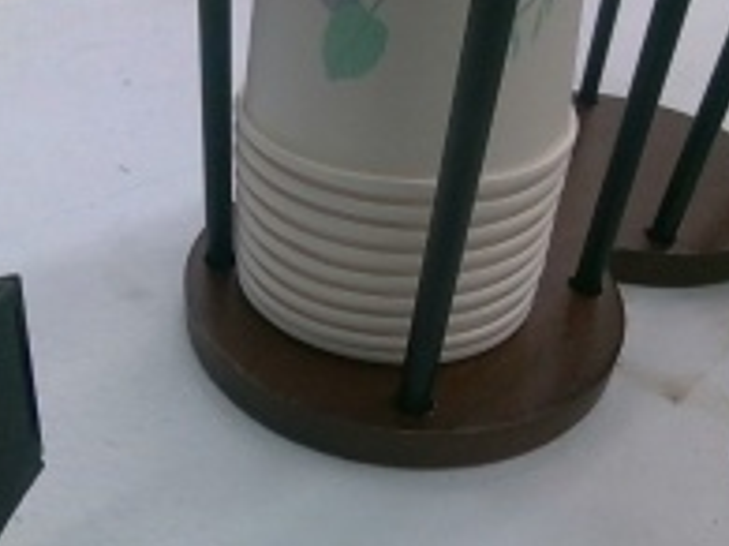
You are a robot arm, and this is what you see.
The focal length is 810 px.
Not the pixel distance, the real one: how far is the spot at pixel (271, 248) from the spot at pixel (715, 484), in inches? Best guess: 4.1 in.
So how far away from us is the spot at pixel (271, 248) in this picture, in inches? 6.7 in, roughly.
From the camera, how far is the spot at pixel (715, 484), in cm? Close to 17.1 cm.
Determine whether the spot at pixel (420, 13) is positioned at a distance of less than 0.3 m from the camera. yep
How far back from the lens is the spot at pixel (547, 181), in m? It's roughly 0.165 m from the lens.
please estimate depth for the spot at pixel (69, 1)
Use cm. That's 38.8 cm.
